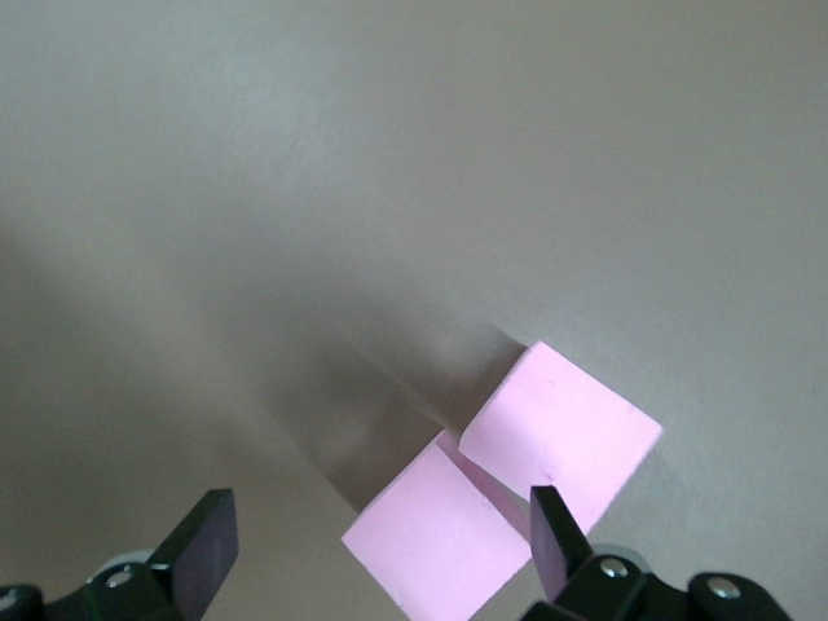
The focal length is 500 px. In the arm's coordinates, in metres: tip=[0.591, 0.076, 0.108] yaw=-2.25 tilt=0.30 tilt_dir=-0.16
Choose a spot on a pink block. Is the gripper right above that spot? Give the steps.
Pink block: at (553, 427)
Where the gripper would land: (412, 464)
Offset right in the image ~ 0.061 m
Offset up in the image ~ 0.016 m
Image right, in the arm's axes = (cos(yaw), sin(yaw)) = (cos(-2.25), sin(-2.25)) = (-0.628, -0.778)
Image up, in the arm's axes = (-sin(yaw), cos(yaw)) = (0.778, -0.628)
Move = offset right * image right + offset up * image up = 0.061 * (-0.628, -0.778) + 0.016 * (0.778, -0.628) = (-0.026, -0.058) m
New position = tip + move = (0.591, 0.076) + (-0.026, -0.058) = (0.565, 0.018) m
Length of the move = sqrt((-0.026)**2 + (-0.058)**2) = 0.064 m
Lined up (within 0.02 m)? 0.064 >= 0.02, so no
